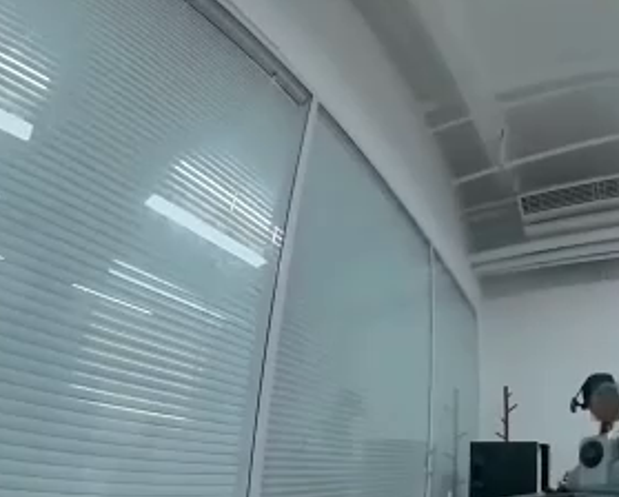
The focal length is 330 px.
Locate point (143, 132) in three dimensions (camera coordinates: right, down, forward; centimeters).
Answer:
(-37.4, -28.1, 76.9)

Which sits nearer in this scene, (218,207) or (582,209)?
(218,207)

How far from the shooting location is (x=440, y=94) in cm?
246.9

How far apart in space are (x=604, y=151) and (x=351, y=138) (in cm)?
234.5

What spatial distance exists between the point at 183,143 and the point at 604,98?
2.774 metres

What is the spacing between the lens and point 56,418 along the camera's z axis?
17.52 inches

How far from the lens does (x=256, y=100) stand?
1106 millimetres

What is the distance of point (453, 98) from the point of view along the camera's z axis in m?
2.459

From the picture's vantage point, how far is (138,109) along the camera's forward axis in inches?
30.52

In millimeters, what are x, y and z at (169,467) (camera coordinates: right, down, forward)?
(-292, 408, 543)

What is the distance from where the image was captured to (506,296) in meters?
2.815

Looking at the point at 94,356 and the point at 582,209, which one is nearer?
the point at 94,356

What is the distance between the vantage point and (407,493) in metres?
1.096

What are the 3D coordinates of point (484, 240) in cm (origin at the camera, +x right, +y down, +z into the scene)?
(156.5, -14.2, 288.0)

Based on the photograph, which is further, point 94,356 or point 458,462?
point 458,462

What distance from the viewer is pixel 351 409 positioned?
99.0 cm

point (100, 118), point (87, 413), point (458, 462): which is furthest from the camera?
point (458, 462)

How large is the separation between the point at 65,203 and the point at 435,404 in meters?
1.698

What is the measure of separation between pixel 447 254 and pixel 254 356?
5.851 feet

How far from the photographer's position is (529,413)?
2.107 metres

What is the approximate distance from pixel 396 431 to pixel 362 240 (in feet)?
2.572

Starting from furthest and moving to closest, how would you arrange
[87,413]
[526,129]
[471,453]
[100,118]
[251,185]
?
[526,129], [471,453], [251,185], [100,118], [87,413]

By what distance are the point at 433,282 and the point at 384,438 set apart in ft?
3.415
